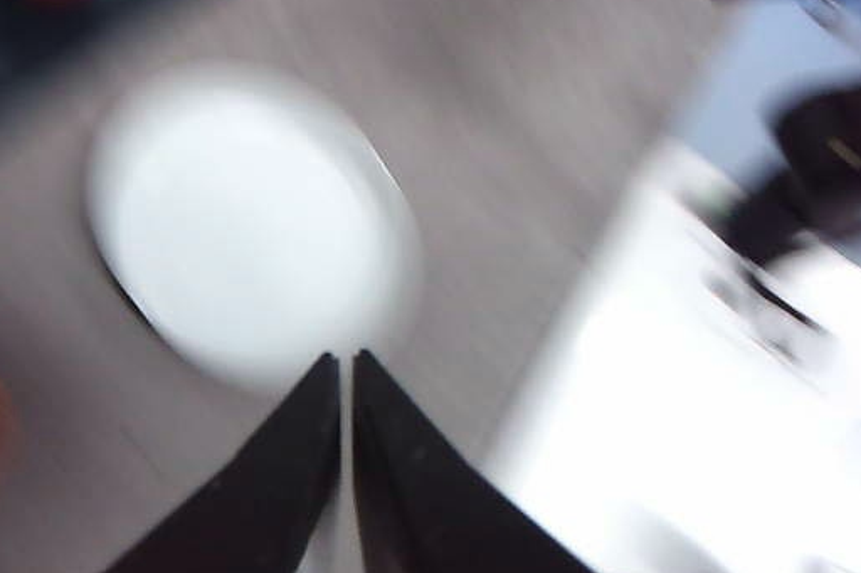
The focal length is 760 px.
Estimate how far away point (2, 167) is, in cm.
45.5
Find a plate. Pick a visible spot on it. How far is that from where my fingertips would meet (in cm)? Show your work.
Where the fingertips would meet: pixel (353, 373), depth ≈ 12.3 cm
Plate: pixel (253, 224), depth ≈ 47.5 cm
Ahead = object depth - fingertip depth = 47.5 - 12.3 = 35.2 cm
Right of the fingertips ≈ -6.0 cm
Down from the fingertips ≈ -0.9 cm
Total distance = √(ahead² + right² + down²) = √(35.2² + (-6.0)² + (-0.9)²) = 35.7 cm
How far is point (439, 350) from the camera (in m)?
0.470
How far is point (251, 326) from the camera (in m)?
0.440
